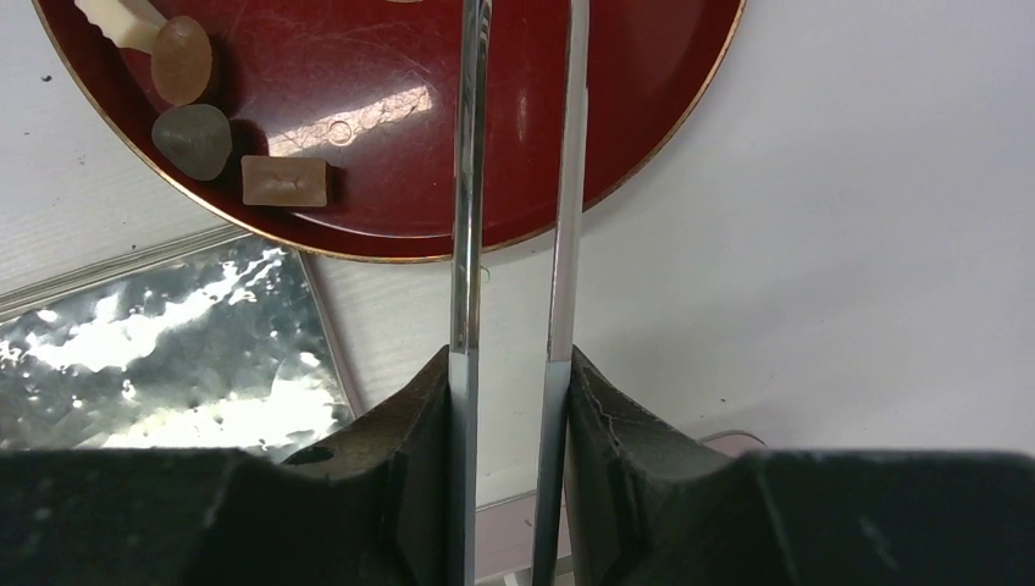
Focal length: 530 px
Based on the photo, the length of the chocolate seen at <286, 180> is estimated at 0.036 m.
